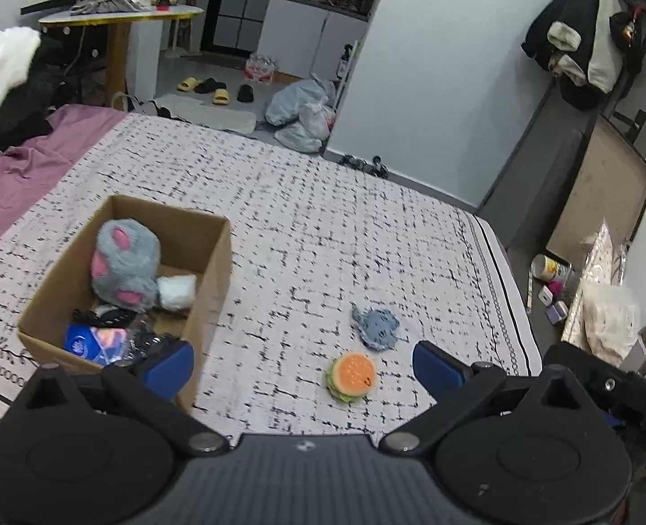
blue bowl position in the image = not in the image
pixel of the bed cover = <309, 214>
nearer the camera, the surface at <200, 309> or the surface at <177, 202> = the surface at <200, 309>
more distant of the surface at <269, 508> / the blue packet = the blue packet
